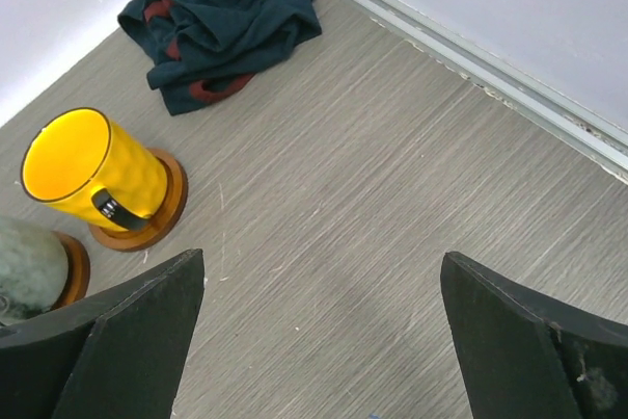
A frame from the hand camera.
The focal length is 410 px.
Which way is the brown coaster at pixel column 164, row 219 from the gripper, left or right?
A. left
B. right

A

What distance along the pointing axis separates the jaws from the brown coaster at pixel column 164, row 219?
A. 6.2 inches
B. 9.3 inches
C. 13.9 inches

A

